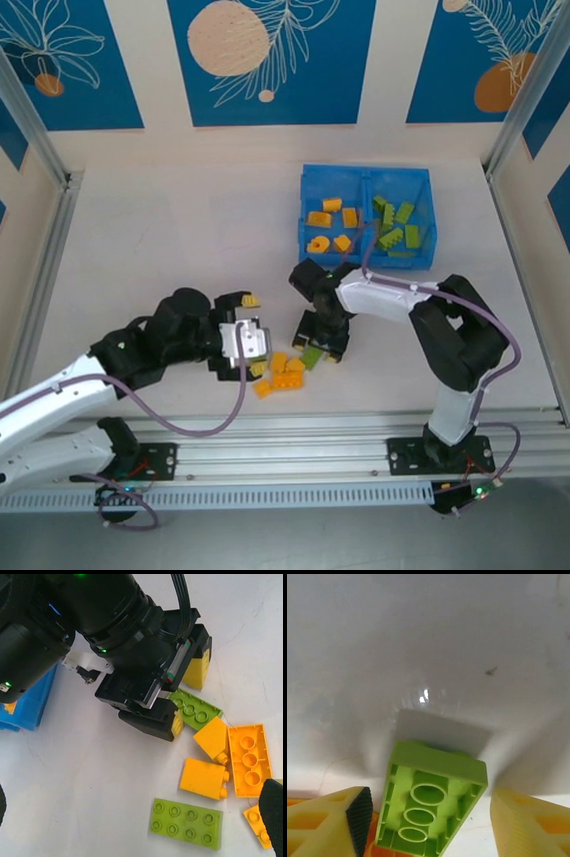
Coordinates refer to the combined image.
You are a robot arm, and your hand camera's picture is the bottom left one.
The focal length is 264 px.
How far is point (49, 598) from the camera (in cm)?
16.6
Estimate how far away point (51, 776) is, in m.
0.358
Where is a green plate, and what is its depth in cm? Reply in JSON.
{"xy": [186, 824], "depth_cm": 23.8}
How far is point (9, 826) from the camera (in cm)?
36.0
